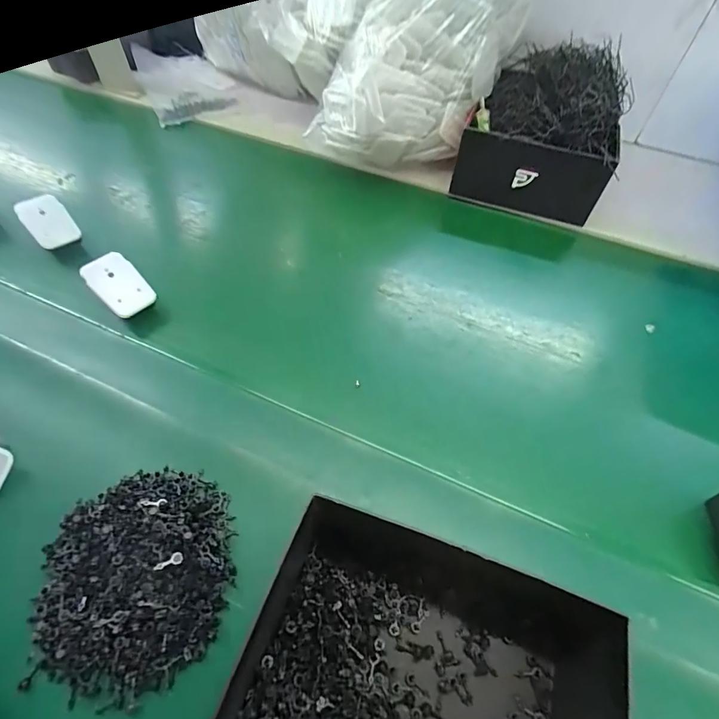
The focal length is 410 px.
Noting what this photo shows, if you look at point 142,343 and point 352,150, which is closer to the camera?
point 142,343

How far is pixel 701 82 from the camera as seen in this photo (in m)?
0.565

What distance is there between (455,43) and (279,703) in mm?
599

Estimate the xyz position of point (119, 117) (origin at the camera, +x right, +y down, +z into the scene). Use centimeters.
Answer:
(-37.1, -37.4, 63.2)

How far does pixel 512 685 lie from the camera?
0.850 feet

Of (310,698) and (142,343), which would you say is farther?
(142,343)

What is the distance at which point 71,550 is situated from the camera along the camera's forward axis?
288 mm

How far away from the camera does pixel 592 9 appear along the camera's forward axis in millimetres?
476

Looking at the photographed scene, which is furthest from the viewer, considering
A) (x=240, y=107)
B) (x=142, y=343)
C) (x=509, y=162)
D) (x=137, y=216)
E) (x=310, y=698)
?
(x=137, y=216)

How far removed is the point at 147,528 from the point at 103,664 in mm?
80

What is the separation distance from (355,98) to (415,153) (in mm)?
125

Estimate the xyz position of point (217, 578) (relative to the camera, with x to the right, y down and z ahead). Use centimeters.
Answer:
(-9.9, 15.3, 28.6)

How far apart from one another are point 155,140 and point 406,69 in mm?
425

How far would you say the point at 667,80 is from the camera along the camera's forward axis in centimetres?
55.7

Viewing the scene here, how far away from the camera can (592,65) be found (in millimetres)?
457

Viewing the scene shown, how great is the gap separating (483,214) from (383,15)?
0.787 feet

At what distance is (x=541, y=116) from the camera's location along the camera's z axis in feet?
1.550

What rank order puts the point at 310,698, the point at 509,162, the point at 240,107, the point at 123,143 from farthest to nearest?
the point at 123,143
the point at 240,107
the point at 509,162
the point at 310,698

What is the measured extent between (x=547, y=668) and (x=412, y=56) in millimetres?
563

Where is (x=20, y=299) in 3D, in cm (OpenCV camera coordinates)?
(-34.6, -6.1, 41.8)

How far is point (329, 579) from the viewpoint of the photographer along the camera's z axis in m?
0.277

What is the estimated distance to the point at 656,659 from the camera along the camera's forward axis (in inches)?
11.23

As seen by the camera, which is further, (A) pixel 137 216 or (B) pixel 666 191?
(A) pixel 137 216
